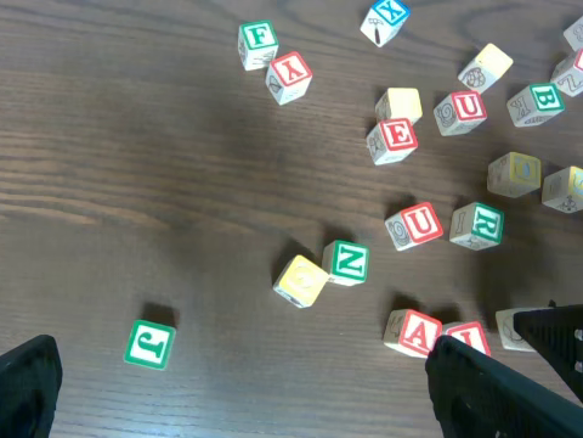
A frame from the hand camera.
[request] To reach the yellow block at (304, 279), which way would the cube at (460, 111) need to slide across the image, right or left?
[reply] left
[request] Up or down in the image: which way must the yellow block at (304, 279) move to reach the cube at (460, 111)?
[reply] up
